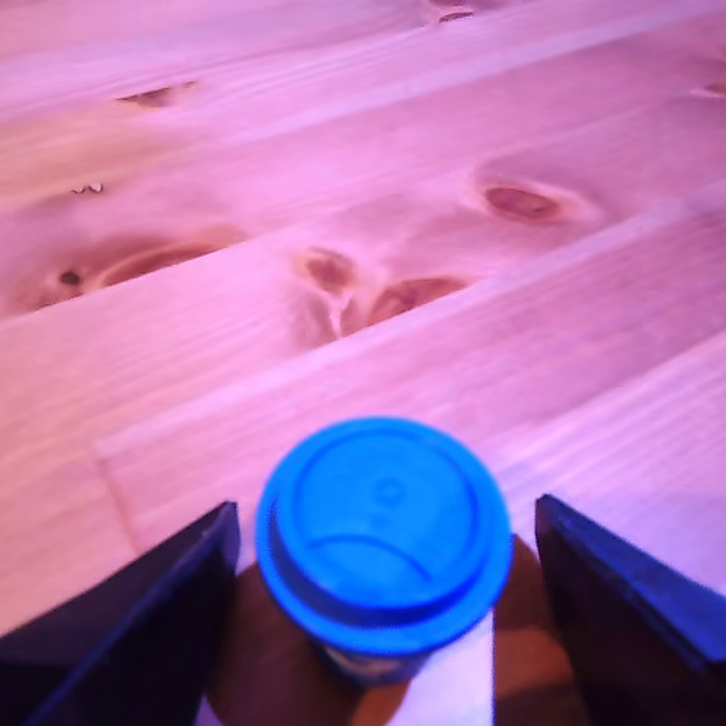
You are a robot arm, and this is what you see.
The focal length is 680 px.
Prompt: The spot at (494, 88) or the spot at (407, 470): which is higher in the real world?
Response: Of the spot at (494, 88) and the spot at (407, 470), the spot at (407, 470) is higher.

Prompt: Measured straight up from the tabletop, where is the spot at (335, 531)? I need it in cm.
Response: Measured up from the tabletop, the spot at (335, 531) is at 4.1 cm.

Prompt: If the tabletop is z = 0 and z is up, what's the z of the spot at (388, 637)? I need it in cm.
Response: The spot at (388, 637) is 3.7 cm above the tabletop.

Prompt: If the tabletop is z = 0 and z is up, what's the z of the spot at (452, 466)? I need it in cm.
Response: Measured up from the tabletop, the spot at (452, 466) is at 4.0 cm.

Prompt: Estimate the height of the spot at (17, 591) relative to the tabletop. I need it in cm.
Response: Relative to the tabletop, the height of the spot at (17, 591) is 0.0 cm.

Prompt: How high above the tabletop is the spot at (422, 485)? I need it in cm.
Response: Relative to the tabletop, the height of the spot at (422, 485) is 4.1 cm.

